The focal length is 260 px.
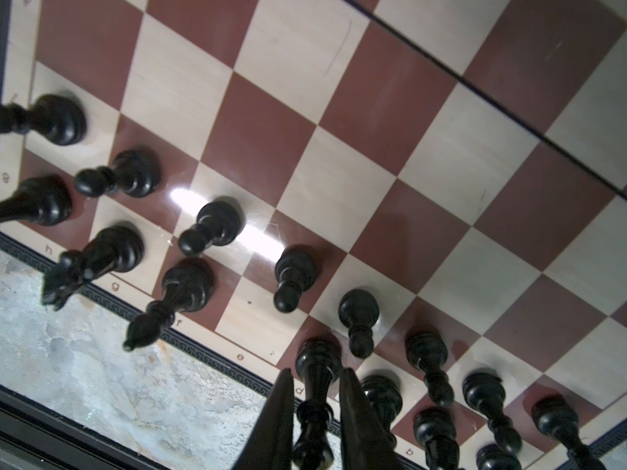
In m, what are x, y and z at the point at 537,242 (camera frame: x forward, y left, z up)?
(0.091, -0.077, -0.002)

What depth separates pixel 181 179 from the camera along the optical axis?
9.7 cm

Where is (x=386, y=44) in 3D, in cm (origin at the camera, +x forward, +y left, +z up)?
(7.7, -2.2, 5.3)

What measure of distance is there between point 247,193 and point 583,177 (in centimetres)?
11.0

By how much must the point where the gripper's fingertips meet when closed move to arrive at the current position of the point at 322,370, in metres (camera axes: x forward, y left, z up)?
(0.009, -0.004, 0.000)

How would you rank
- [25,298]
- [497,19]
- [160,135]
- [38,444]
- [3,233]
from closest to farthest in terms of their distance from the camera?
[497,19] → [160,135] → [3,233] → [25,298] → [38,444]

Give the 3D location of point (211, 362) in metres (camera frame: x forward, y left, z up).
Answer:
(0.124, 0.047, -0.056)

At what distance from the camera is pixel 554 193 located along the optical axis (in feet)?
0.280

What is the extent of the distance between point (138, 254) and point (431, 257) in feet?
0.371

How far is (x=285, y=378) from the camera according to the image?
8.0 cm

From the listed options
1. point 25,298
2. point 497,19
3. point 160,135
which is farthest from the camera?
point 25,298

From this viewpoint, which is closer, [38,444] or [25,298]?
[25,298]

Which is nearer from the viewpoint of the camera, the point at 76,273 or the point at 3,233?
the point at 76,273

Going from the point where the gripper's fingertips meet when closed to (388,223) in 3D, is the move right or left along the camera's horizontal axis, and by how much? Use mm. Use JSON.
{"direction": "right", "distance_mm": 27}

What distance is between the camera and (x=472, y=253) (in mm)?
95

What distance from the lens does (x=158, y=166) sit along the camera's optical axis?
97mm

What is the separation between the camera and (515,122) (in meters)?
0.080

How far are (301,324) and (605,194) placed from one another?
0.370ft

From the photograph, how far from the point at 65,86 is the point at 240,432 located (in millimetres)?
180

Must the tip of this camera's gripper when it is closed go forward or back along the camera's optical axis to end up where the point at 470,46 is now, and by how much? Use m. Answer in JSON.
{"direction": "back", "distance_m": 0.020}

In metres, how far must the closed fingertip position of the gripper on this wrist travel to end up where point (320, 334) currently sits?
0.020

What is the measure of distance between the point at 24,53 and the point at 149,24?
0.154 feet

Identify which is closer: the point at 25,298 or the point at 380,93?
the point at 380,93

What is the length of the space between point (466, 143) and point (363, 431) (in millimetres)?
83

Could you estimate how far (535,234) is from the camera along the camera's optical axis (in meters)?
0.090

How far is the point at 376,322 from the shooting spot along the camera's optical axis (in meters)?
0.102

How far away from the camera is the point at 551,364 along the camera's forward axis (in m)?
0.106
